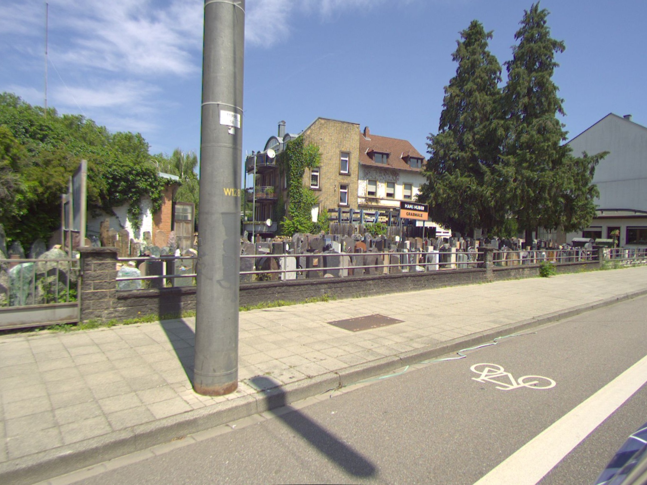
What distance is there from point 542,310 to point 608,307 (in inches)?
109

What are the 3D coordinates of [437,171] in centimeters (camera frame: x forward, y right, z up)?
(2866, 811, 486)

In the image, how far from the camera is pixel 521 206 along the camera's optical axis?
24701 mm

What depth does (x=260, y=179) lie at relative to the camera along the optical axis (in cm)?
4750

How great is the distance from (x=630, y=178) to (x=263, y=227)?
36194 millimetres

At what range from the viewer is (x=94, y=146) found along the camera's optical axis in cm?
1542

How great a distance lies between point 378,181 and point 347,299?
1351 inches

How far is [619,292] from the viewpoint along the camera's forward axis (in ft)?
37.0

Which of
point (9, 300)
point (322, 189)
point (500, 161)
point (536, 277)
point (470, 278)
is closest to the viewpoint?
point (9, 300)

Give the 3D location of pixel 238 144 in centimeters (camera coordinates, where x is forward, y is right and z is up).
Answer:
(357, -76, 85)

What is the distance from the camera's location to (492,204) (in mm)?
24015

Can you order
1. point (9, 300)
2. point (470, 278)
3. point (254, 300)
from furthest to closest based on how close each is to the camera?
point (470, 278) → point (254, 300) → point (9, 300)

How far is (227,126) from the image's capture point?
3.51 m

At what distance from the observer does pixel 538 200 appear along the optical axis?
24895 millimetres

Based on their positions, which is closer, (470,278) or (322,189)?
(470,278)

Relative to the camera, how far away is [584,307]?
890 cm

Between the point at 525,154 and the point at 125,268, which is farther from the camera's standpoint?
the point at 525,154

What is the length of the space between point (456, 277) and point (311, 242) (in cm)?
602

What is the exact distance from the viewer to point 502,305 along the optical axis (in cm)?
849

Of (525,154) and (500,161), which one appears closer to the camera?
(525,154)

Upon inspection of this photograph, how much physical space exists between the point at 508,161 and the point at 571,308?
1918 centimetres

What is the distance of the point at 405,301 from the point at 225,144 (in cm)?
573

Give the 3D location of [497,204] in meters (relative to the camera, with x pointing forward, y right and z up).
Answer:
(25.60, 11.06, 2.33)
